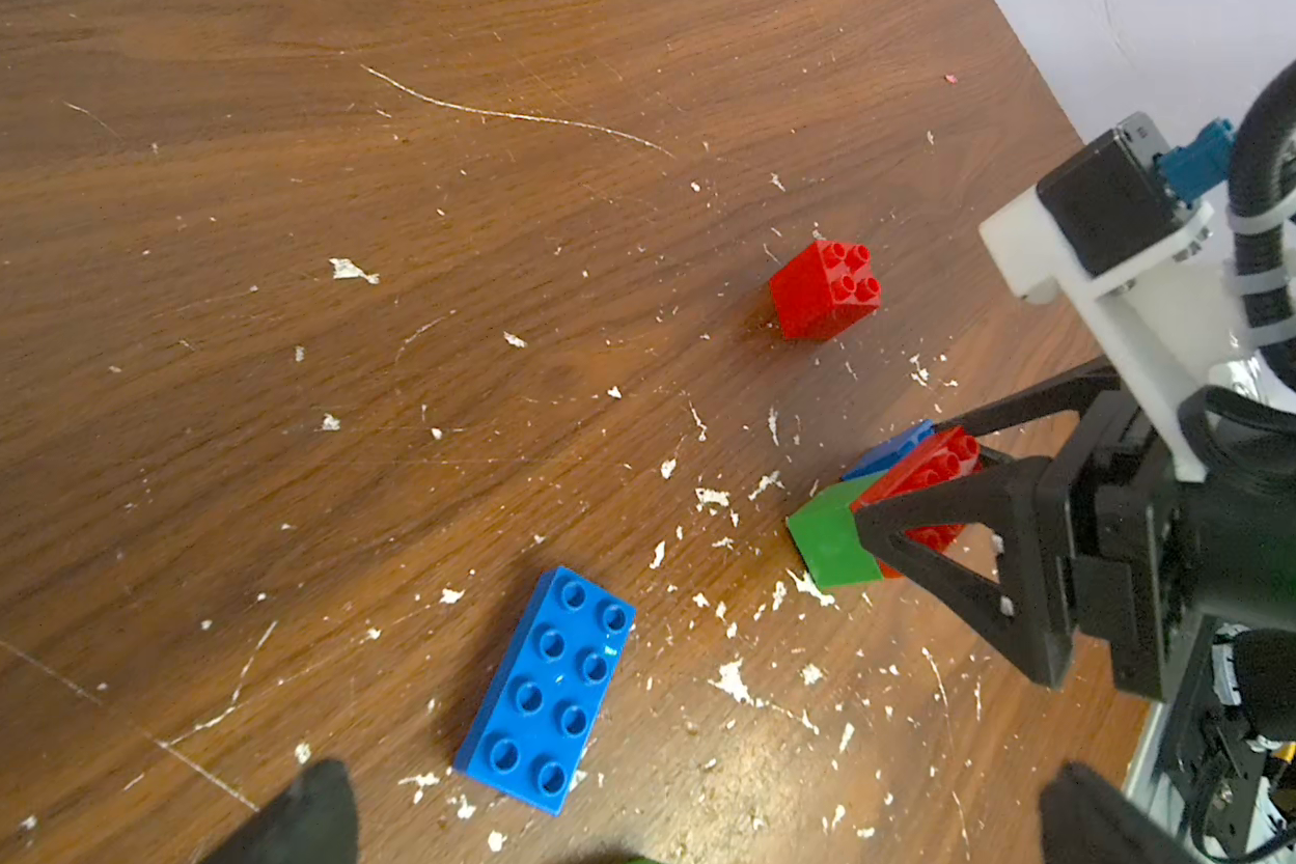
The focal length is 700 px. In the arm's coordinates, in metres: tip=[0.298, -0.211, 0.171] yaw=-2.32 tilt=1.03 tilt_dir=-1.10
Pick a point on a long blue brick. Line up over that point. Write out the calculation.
Long blue brick: at (520, 753)
Spot straight below the gripper: (440, 756)
Offset right in the image ~ 0.018 m
Offset up in the image ~ 0.001 m
Image right, in the arm's axes = (cos(yaw), sin(yaw)) = (cos(-2.32), sin(-2.32)) = (-0.681, -0.732)
Image up, in the arm's axes = (-sin(yaw), cos(yaw)) = (0.732, -0.681)
Move = offset right * image right + offset up * image up = 0.018 * (-0.681, -0.732) + 0.001 * (0.732, -0.681) = (-0.012, -0.014) m
Target = tip + move = (0.298, -0.211) + (-0.012, -0.014) = (0.286, -0.225) m
Distance to move = sqrt((-0.012)**2 + (-0.014)**2) = 0.018 m
Lined up already (within 0.02 m)? 0.018 < 0.02, so yes
